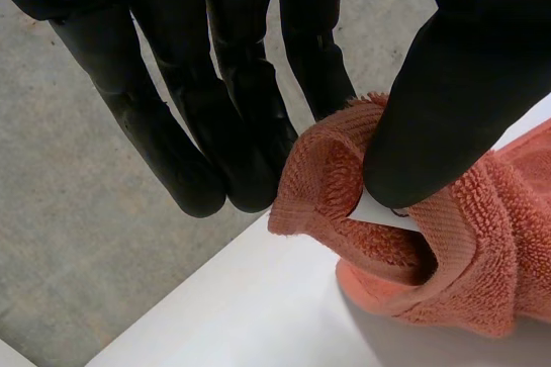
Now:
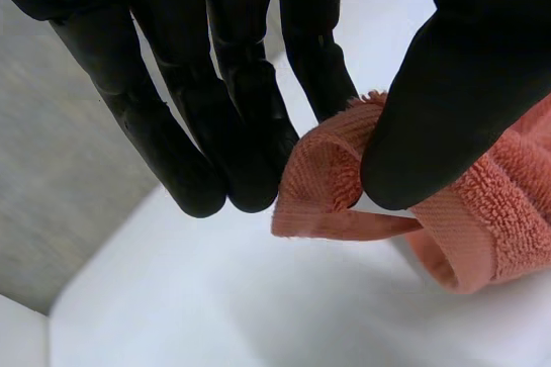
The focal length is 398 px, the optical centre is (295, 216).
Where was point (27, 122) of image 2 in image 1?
[88, 210]
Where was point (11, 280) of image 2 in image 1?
[43, 348]
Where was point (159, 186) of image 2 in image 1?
[190, 276]
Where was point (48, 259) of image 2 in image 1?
[79, 332]
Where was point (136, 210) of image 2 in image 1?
[166, 296]
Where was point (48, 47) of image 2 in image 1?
[118, 150]
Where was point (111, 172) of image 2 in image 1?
[150, 259]
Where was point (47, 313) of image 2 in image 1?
out of view
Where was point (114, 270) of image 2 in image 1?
[133, 354]
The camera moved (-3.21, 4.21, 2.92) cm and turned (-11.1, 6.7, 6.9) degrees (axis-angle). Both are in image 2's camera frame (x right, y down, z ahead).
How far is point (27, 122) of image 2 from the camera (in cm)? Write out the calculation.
In image 1: (88, 210)
Lens distortion: small
Without the rotation = (88, 210) rotated by (11.1, -6.7, -6.9) degrees = (17, 159)
Disparity in y = 159 - 122 = 37 px
Pixels from centre = 159 - 216 = -57 px
Depth = (focal length * move down - pixels from centre * move ahead) / disparity = (398 * 4.21 - (-57) * 2.92) / 37 = (1675.58 - (-166.44)) / 37 = 1842.02 / 37 = 49.8 cm
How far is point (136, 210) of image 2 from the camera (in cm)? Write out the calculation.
In image 1: (166, 296)
Lens distortion: small
Without the rotation = (166, 296) rotated by (11.1, -6.7, -6.9) degrees = (122, 238)
Disparity in y = 238 - 210 = 28 px
Pixels from centre = 238 - 216 = 22 px
Depth = (focal length * move down - pixels from centre * move ahead) / disparity = (398 * 4.21 - 22 * 2.92) / 28 = (1675.58 - 64.24) / 28 = 1611.34 / 28 = 57.5 cm
